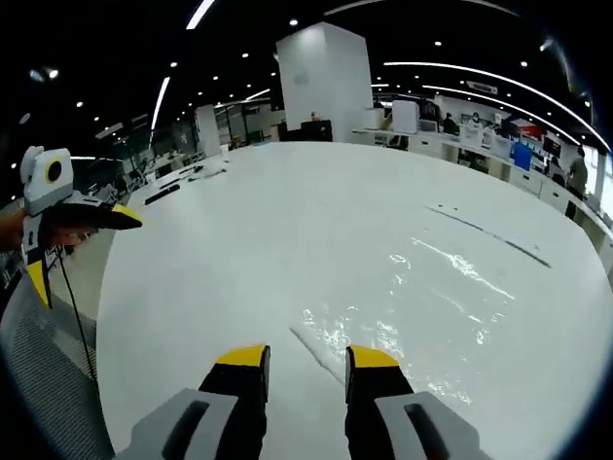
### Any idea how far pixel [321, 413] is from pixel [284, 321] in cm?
9.4

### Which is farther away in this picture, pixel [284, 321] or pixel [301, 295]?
pixel [301, 295]

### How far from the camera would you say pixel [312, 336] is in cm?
16.2

